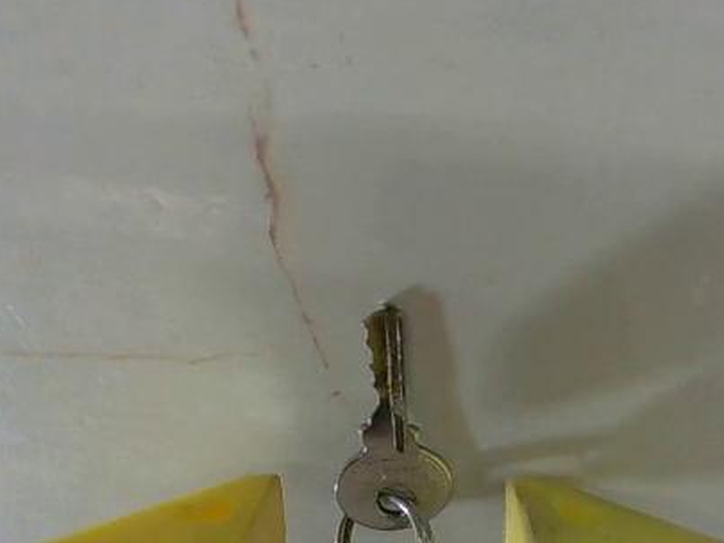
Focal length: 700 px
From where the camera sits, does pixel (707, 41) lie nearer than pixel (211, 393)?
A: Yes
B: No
A
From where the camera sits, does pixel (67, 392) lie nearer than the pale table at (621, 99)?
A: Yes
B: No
B
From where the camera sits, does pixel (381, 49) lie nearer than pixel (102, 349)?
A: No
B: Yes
B
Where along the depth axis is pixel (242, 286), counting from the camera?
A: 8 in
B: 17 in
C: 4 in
C
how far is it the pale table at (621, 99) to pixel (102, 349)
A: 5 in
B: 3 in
B
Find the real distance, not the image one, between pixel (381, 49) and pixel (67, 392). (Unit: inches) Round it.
3 in
